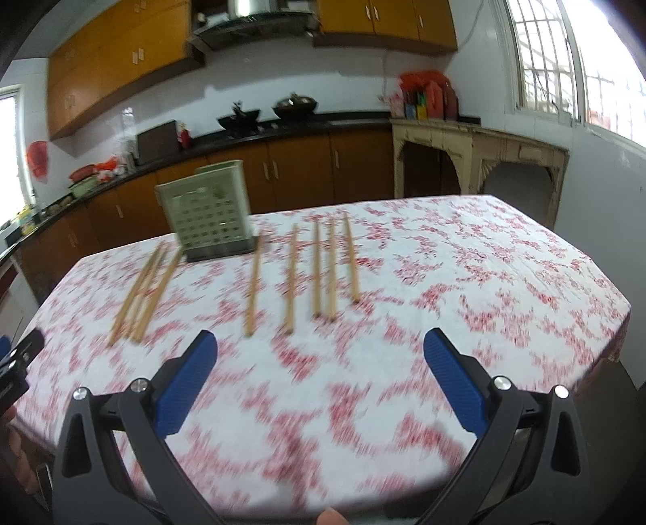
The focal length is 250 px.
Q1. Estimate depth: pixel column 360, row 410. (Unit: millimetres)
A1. 172 millimetres

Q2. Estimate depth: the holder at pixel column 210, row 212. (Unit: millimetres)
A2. 352 millimetres

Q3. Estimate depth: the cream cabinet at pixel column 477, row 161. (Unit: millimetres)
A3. 743 millimetres

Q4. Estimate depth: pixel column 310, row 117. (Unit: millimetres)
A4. 1564 millimetres

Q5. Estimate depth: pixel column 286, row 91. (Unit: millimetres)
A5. 1635 millimetres

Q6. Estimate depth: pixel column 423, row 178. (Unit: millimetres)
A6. 1617 millimetres

